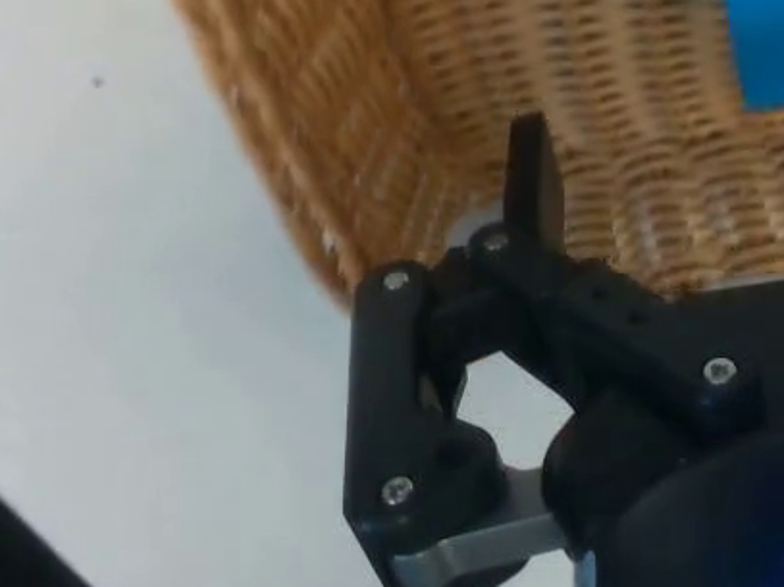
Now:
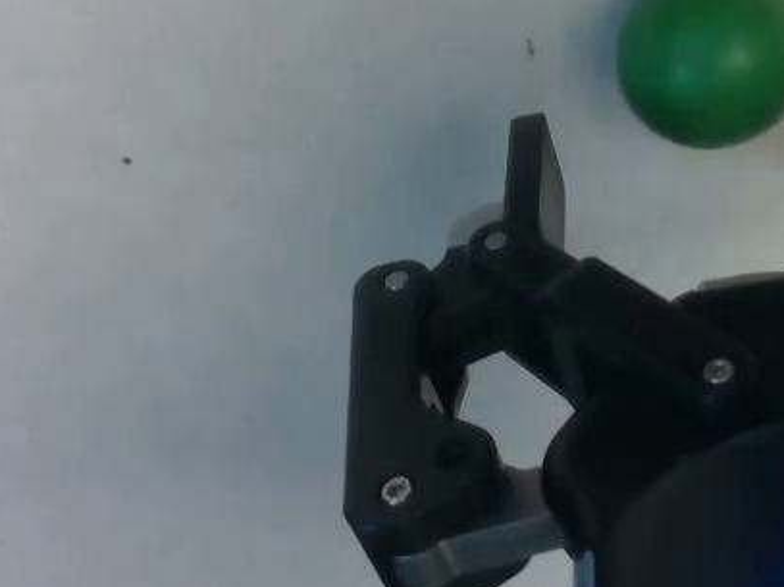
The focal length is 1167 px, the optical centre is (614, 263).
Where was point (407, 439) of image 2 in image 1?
on the gripper
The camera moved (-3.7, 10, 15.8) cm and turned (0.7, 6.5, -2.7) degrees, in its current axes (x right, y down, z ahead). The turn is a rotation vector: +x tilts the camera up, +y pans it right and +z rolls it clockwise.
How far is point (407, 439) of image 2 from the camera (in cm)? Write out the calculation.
Same point in image 1: it moves with the camera, so can't triangulate
Depth by eye ≈ 15.1 cm
